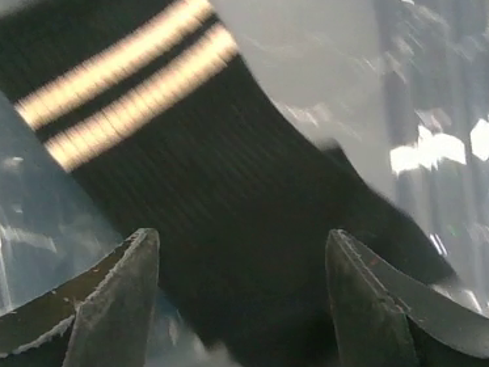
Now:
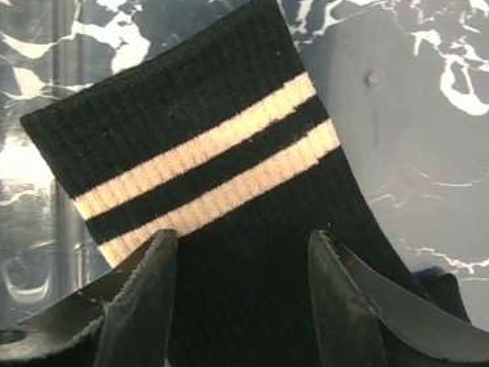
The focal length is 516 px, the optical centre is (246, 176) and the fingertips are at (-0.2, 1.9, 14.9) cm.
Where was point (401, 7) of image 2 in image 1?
out of view
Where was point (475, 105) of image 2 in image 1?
out of view
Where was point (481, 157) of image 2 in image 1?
[298, 25]
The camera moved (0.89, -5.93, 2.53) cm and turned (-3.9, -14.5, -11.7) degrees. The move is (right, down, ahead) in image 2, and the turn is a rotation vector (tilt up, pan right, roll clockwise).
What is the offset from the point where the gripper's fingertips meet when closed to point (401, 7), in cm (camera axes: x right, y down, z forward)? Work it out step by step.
Match in image 1: out of view, so can't triangulate
Estimated depth ≈ 16.0 cm
Right of the camera = (x - centre x) × depth / focal length = (401 - 246) × 16.0 / 516 = 4.8 cm
Down from the camera = (y - centre y) × depth / focal length = (7 - 176) × 16.0 / 516 = -5.2 cm
Offset = (right, down, depth) - fingertips = (4.8, -5.2, 16.0) - (-0.2, 1.9, 14.9) = (5.0, -7.1, 1.1) cm
Between the fingers? no
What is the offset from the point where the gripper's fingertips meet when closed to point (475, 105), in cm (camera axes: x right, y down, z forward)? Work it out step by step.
Match in image 1: out of view, so can't triangulate
Estimated depth ≈ 16.7 cm
Right of the camera = (x - centre x) × depth / focal length = (475 - 246) × 16.7 / 516 = 7.4 cm
Down from the camera = (y - centre y) × depth / focal length = (105 - 176) × 16.7 / 516 = -2.3 cm
Offset = (right, down, depth) - fingertips = (7.4, -2.3, 16.7) - (-0.2, 1.9, 14.9) = (7.6, -4.2, 1.8) cm
Between the fingers? no
